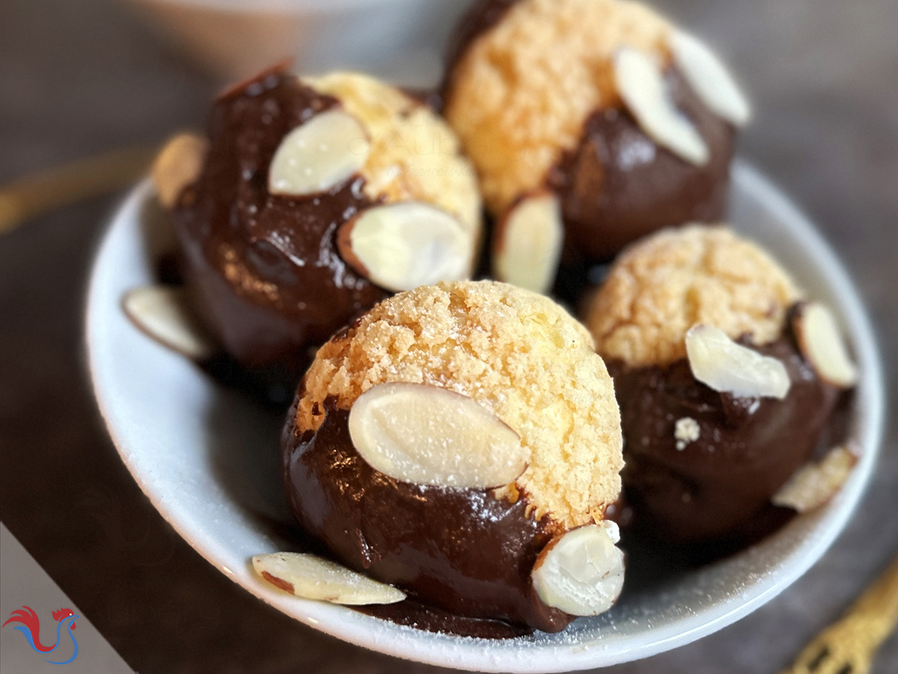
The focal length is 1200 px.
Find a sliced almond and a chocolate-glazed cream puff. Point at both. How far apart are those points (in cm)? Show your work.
Sliced almond: pixel (433, 438), depth: about 14.1 cm
Chocolate-glazed cream puff: pixel (458, 508), depth: about 14.1 cm
Offset in the image plane: about 0.9 cm
Depth offset = 14.1 - 14.1 = 0.0 cm
Distance = sqrt(offset in the image plane^2 + depth offset^2) = sqrt(0.9^2 + 0.0^2) = 0.9 cm
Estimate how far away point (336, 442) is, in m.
0.145
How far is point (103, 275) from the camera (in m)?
0.181
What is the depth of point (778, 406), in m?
0.163
